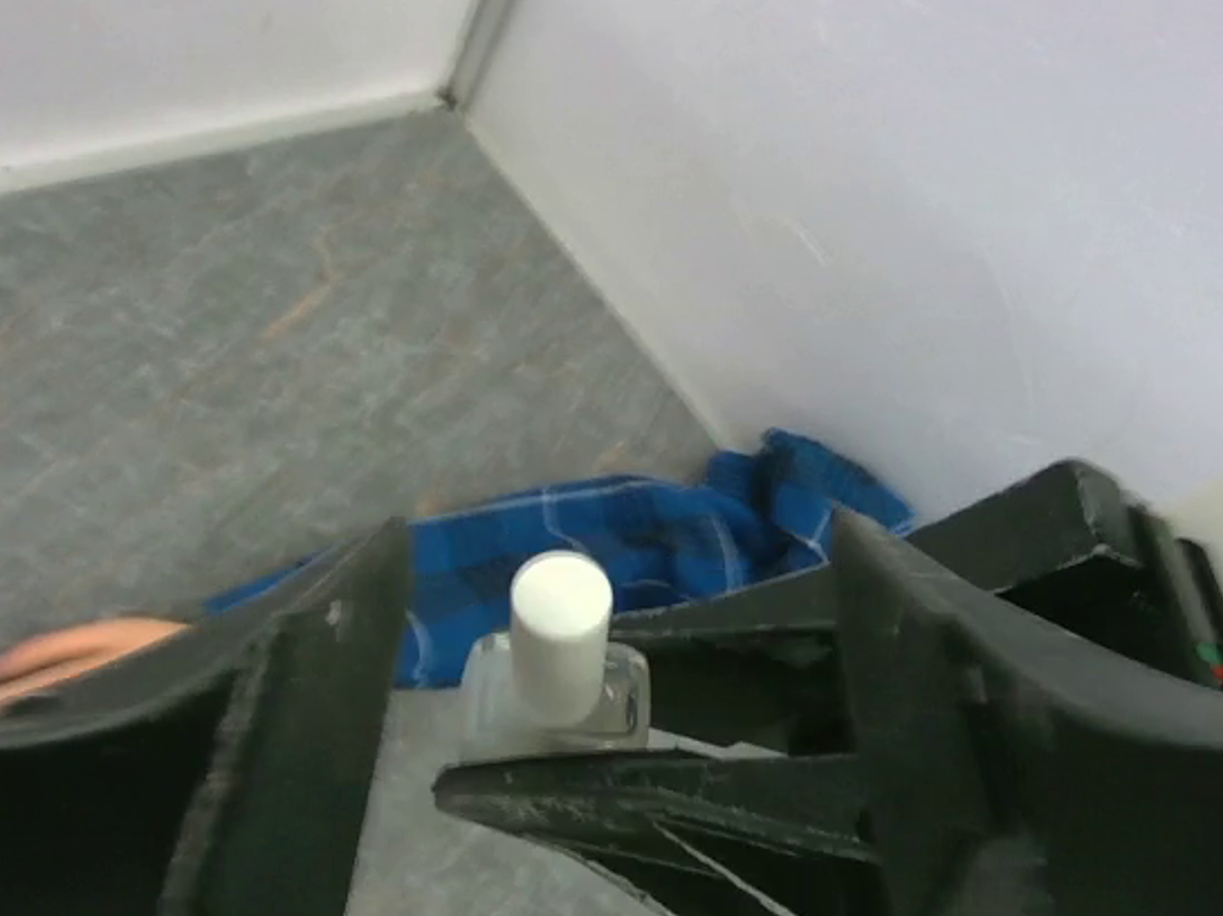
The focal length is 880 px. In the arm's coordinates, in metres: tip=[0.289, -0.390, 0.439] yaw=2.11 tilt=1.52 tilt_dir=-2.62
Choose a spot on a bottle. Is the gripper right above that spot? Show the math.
Bottle: at (550, 690)
Where the gripper would land: (267, 897)
Gap right in the picture ≈ -0.007 m (measured parallel to the ground, though from here the point appears right of the landing spot)
Gap up in the picture ≈ -0.023 m (measured parallel to the ground, though from here the point appears above the landing spot)
Picture right, in the arm's axes = (cos(yaw), sin(yaw)) = (cos(2.11), sin(2.11)) = (-0.513, 0.858)
Picture up, in the arm's axes = (-sin(yaw), cos(yaw)) = (-0.858, -0.513)
Move = gap right * picture right + gap up * picture up = -0.007 * (-0.513, 0.858) + (-0.023) * (-0.858, -0.513) = (0.023, 0.006) m
New position = tip + move = (0.289, -0.390) + (0.023, 0.006) = (0.312, -0.384) m
Distance to move = sqrt(0.023^2 + 0.006^2) = 0.024 m
Lined up (within 0.02 m)? 0.024 >= 0.02, so no
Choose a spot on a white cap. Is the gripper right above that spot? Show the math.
White cap: at (559, 589)
Where the gripper would land: (267, 897)
Gap right in the picture ≈ -0.012 m (measured parallel to the ground, though from here the point appears right of the landing spot)
Gap up in the picture ≈ -0.014 m (measured parallel to the ground, though from here the point appears above the landing spot)
Picture right, in the arm's axes = (cos(yaw), sin(yaw)) = (cos(2.11), sin(2.11)) = (-0.513, 0.858)
Picture up, in the arm's axes = (-sin(yaw), cos(yaw)) = (-0.858, -0.513)
Move = gap right * picture right + gap up * picture up = -0.012 * (-0.513, 0.858) + (-0.014) * (-0.858, -0.513) = (0.018, -0.003) m
New position = tip + move = (0.289, -0.390) + (0.018, -0.003) = (0.307, -0.393) m
Distance to move = sqrt(0.018^2 + (-0.003)^2) = 0.018 m
Lined up (within 0.02 m)? 0.018 < 0.02, so yes
